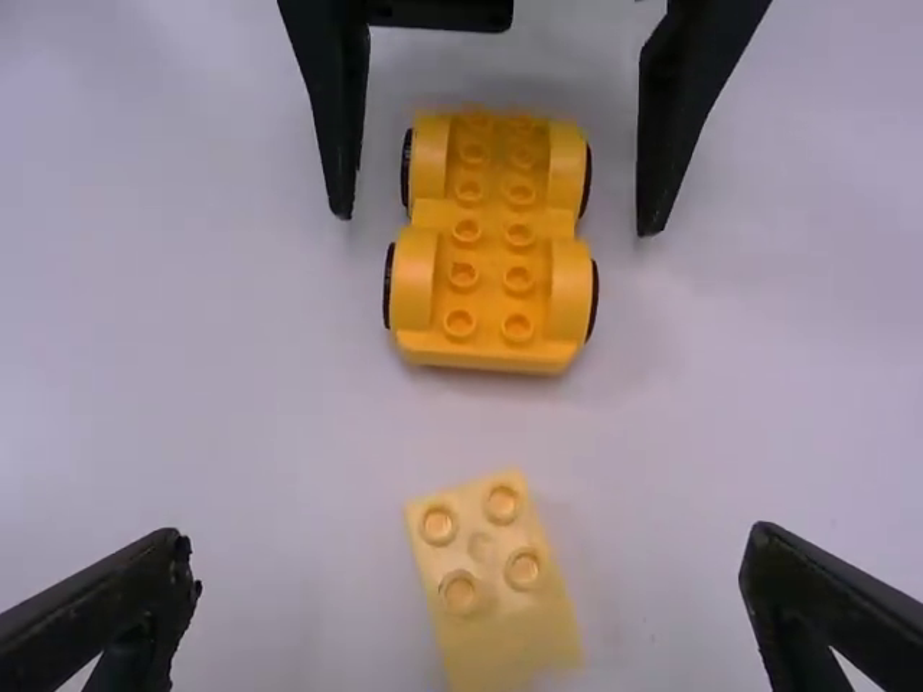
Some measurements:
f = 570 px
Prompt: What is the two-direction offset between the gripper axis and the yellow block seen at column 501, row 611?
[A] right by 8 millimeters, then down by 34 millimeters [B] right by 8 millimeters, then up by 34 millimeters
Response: A

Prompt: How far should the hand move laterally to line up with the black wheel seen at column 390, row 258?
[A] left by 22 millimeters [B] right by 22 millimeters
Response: A

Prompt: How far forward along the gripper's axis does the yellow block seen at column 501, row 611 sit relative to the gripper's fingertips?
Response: 18 millimeters.

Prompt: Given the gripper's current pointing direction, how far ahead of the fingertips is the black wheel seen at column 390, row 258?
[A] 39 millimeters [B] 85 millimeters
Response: B

